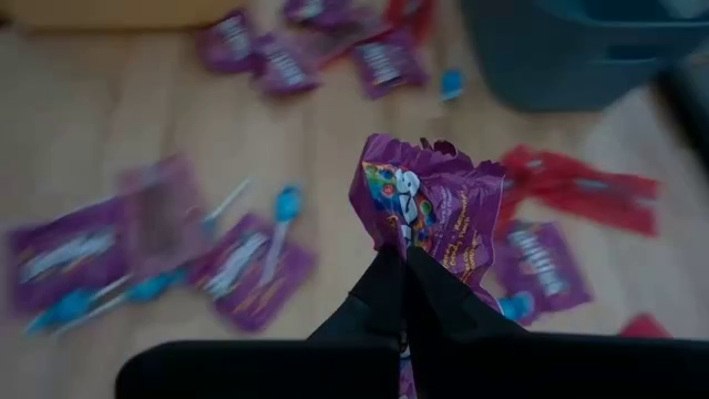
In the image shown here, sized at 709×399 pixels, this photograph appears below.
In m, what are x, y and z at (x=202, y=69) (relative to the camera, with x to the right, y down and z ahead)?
(-0.160, -0.137, 0.367)

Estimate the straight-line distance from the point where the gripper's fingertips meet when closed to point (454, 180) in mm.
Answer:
35

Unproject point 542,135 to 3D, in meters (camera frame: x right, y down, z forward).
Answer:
(0.184, -0.067, 0.360)

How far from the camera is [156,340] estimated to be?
0.258 metres

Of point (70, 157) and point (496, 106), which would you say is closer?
point (70, 157)

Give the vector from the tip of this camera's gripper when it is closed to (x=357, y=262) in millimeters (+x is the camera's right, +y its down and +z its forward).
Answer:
(-12, 29, 183)

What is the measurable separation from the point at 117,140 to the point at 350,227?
0.227 m

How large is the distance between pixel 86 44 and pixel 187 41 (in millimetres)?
101

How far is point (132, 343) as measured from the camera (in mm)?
256

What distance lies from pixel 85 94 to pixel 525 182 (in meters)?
0.423

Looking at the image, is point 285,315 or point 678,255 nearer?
point 285,315

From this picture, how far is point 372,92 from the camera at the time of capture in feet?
1.193

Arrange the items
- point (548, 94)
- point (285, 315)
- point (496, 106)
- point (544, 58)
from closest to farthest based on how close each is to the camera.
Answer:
point (285, 315) < point (544, 58) < point (548, 94) < point (496, 106)

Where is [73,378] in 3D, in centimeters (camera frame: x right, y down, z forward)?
(-19.5, 12.0, 24.4)

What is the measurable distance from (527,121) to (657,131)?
5.52 inches

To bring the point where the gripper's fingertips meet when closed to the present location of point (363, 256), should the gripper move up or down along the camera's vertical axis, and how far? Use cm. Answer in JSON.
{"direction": "down", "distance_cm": 2.5}

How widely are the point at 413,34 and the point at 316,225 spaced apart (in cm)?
25.1

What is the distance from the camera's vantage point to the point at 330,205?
312 mm

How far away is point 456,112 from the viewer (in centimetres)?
36.5

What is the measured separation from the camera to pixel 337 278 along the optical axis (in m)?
0.285

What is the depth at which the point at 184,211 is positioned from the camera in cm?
29.1

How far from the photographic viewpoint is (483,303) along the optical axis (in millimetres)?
70

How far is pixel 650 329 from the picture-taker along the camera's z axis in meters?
0.283

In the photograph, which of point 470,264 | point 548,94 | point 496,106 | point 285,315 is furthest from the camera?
point 496,106

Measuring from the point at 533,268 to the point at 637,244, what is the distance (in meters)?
0.110

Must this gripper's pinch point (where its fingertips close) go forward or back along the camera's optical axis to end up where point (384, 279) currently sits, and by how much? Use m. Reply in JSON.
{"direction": "back", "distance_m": 0.026}

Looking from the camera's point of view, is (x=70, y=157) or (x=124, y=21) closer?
(x=70, y=157)
